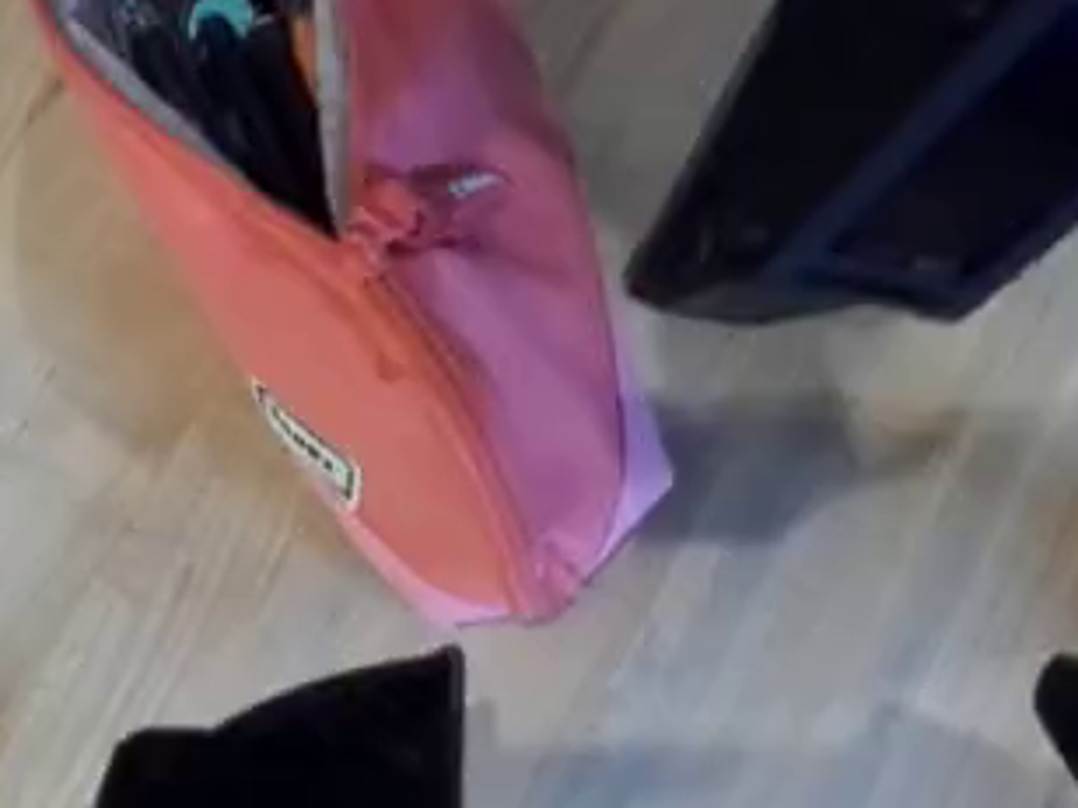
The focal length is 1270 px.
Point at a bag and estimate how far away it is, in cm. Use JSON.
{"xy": [400, 295], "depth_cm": 26.3}
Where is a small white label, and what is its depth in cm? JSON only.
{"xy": [330, 466], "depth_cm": 31.1}
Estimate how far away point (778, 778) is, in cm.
32.6
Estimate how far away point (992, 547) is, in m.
0.34
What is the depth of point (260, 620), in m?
0.34
